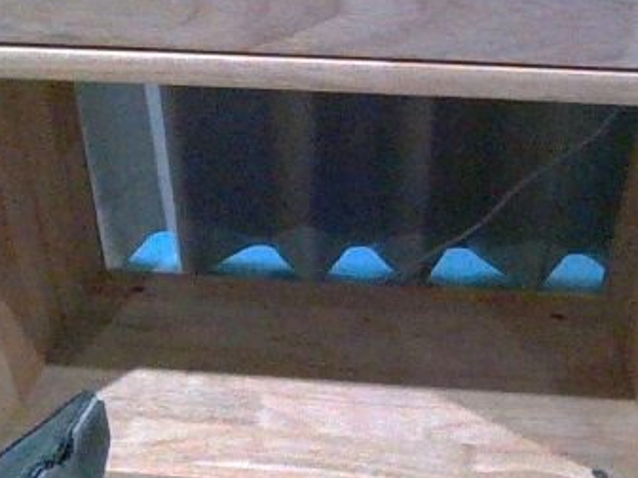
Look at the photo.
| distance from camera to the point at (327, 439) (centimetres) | 66.0 |
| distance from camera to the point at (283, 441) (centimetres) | 65.8 |
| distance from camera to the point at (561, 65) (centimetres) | 39.2 |
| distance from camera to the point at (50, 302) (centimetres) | 71.7 |
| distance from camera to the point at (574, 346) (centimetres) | 76.5 |
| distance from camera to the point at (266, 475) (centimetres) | 62.0 |
